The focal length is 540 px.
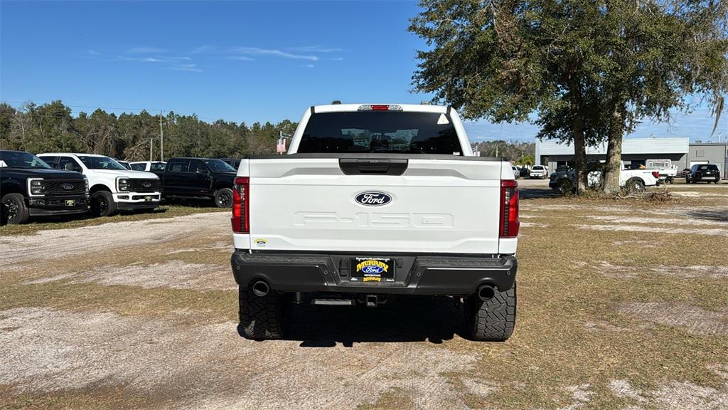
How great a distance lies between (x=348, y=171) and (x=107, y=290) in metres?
4.36

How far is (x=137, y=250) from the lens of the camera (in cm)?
1000

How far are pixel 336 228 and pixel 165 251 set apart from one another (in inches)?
267

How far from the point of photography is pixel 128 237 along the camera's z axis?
480 inches

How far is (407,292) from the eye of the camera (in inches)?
156

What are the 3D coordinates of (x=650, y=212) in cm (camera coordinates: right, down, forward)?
(947, 25, 1784)

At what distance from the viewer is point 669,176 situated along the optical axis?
44250 millimetres

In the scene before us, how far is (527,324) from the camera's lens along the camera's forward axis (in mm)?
5246

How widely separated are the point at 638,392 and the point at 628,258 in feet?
19.2

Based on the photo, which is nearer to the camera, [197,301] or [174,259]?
[197,301]

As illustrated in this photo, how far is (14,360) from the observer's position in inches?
171

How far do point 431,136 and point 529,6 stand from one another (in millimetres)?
16701

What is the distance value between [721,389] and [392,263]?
95.6 inches

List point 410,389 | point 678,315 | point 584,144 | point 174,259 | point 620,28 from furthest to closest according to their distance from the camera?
1. point 584,144
2. point 620,28
3. point 174,259
4. point 678,315
5. point 410,389

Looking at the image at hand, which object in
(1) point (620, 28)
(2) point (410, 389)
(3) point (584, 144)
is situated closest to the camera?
(2) point (410, 389)

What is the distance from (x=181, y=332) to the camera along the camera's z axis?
5.06 m

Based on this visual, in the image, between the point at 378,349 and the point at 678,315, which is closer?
the point at 378,349

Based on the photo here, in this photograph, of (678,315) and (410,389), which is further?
(678,315)

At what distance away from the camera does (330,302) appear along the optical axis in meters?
4.15

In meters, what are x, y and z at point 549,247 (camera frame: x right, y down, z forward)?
(3.45, 0.79, 10.08)

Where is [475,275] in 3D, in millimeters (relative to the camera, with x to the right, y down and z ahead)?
(807, 505, 3895)

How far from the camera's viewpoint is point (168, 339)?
4.84m

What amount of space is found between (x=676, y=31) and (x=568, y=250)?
1302cm
